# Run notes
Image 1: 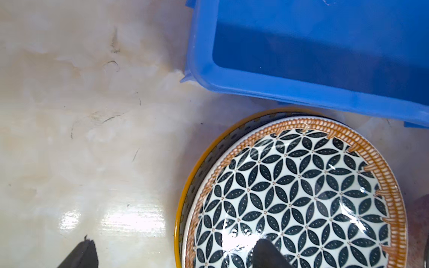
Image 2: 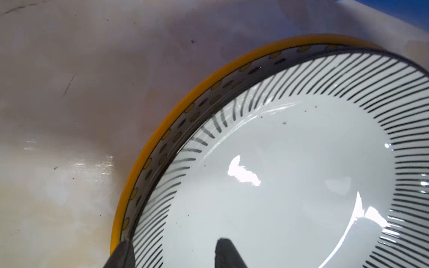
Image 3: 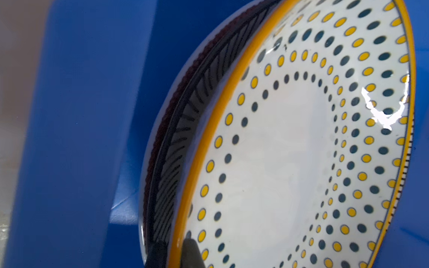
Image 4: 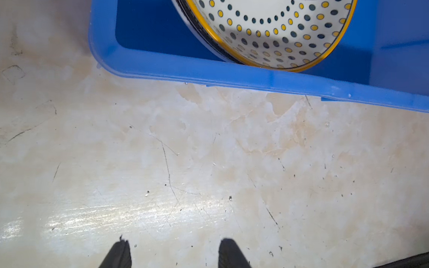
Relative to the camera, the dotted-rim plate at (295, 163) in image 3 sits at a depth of 186 millimetres.
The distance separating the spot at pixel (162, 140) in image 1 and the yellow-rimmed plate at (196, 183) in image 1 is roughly 57 millimetres.
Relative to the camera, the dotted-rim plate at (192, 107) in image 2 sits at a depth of 109 millimetres.
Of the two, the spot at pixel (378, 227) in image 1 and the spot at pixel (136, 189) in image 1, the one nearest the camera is the spot at pixel (136, 189) in image 1.
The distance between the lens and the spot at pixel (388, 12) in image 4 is 346 millimetres.
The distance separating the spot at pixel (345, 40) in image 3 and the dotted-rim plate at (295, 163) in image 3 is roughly 78 millimetres.
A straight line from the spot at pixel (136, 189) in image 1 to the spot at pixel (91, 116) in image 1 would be 77 millimetres long.
